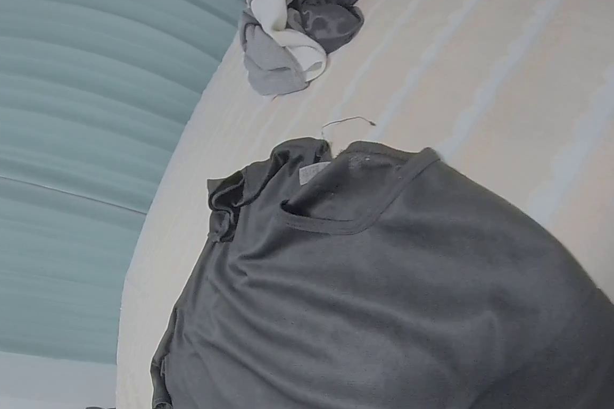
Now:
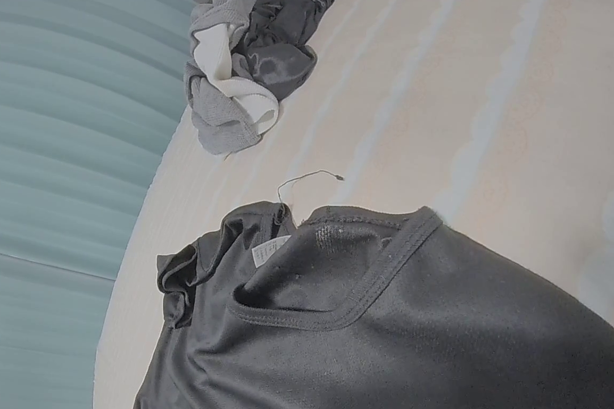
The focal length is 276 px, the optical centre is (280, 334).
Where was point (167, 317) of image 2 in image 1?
[212, 233]
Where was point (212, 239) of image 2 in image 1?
[259, 167]
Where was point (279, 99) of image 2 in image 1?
[327, 52]
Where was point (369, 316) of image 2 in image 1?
[381, 219]
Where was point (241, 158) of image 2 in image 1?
[288, 100]
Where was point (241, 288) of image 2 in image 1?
[285, 202]
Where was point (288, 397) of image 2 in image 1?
[316, 283]
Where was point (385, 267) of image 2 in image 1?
[396, 186]
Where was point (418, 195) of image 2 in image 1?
[427, 140]
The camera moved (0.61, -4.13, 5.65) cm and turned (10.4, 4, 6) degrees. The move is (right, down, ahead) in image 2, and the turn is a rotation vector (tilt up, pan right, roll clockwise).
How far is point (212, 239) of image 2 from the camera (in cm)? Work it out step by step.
Match in image 1: (259, 167)
Lens distortion: too large to triangulate
Depth by eye ~ 28.3 cm
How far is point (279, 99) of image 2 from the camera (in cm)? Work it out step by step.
Match in image 1: (327, 52)
Lens distortion: too large to triangulate
Depth by eye ~ 26.4 cm
